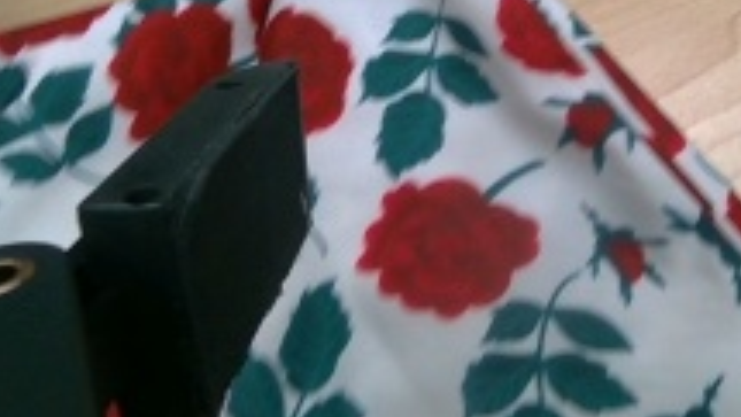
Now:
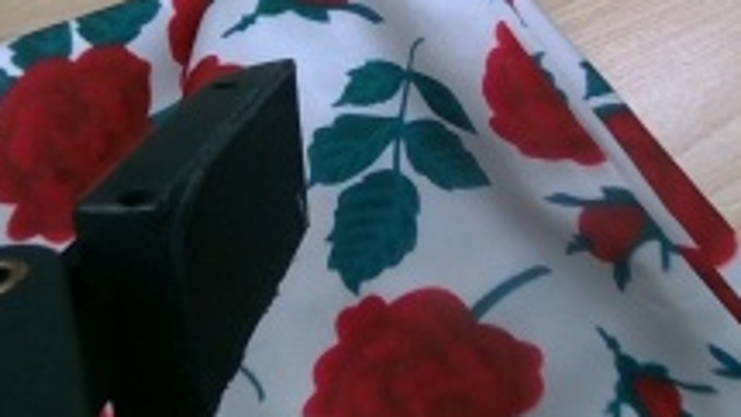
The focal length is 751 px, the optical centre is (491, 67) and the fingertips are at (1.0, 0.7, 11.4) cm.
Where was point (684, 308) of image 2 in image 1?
[644, 180]
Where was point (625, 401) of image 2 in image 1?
[601, 256]
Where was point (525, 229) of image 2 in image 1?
[526, 132]
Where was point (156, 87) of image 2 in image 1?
[236, 41]
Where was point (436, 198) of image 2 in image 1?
[458, 112]
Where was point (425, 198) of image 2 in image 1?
[449, 112]
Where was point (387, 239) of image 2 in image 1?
[421, 142]
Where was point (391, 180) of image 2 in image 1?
[423, 100]
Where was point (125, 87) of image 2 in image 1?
[214, 39]
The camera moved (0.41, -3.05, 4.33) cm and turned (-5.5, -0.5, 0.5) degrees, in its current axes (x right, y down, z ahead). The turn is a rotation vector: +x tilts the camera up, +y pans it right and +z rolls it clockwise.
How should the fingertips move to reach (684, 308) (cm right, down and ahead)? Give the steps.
Match in image 1: (644, 180)
Lens distortion: small
With the camera's turn undone = (644, 180) rotated by (5.5, 0.5, -0.5) degrees = (650, 106)
Parallax in y = 106 − 308 = -202 px
Pixels from centre = 106 − 67 = 39 px
Depth = (focal length × move down − pixels from centre × move ahead) / parallax = (751 × (-3.05) − 39 × 4.33) / (-202) = (-2290.55 − 168.87) / (-202) = -2459.42 / (-202) = 12.2 cm
Right of the camera = (x − centre x) × depth / focal length = (684 − 491) × 12.2 / 751 = 3.1 cm
Down from the camera = (y − centre y) × depth / focal length = (308 − 67) × 12.2 / 751 = 3.9 cm
From the fingertips = (right, down, depth) − fingertips = (3.1, 3.9, 12.2) − (1.0, 0.7, 11.4) = (2.1, 3.2, 0.8) cm
Would the fingertips close on that exact spot? no
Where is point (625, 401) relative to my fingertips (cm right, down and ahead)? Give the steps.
Match in image 1: (601, 256)
Lens distortion: small
With the camera's turn undone = (601, 256) rotated by (5.5, 0.5, -0.5) degrees = (607, 180)
Parallax in y = 180 − 401 = -221 px
Pixels from centre = 180 − 67 = 113 px
Depth = (focal length × move down − pixels from centre × move ahead) / parallax = (751 × (-3.05) − 113 × 4.33) / (-221) = (-2290.55 − 489.29) / (-221) = -2779.84 / (-221) = 12.6 cm
Right of the camera = (x − centre x) × depth / focal length = (625 − 491) × 12.6 / 751 = 2.2 cm
Down from the camera = (y − centre y) × depth / focal length = (401 − 67) × 12.6 / 751 = 5.6 cm
From the fingertips = (right, down, depth) − fingertips = (2.2, 5.6, 12.6) − (1.0, 0.7, 11.4) = (1.2, 4.9, 1.2) cm
Would the fingertips close on that exact spot? no
